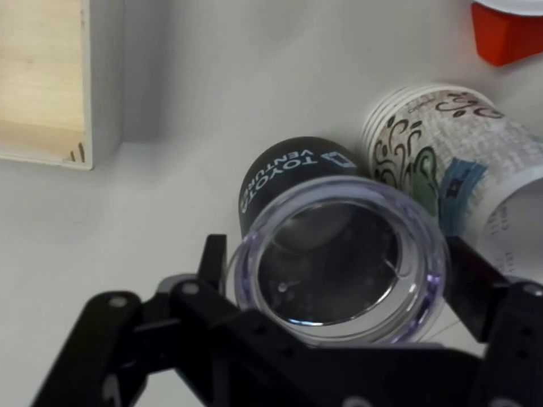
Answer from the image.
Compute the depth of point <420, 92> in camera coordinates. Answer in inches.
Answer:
Roughly 10.4 in from the viewpoint.
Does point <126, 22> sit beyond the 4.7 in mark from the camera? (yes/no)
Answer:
Yes
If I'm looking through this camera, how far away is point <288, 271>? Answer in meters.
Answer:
0.171 m or so.
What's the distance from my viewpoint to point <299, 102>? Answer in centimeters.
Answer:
Point <299, 102> sits about 28.7 cm away.
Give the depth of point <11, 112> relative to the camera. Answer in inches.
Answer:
10.9 in.
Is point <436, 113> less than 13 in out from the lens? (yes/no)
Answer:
Yes
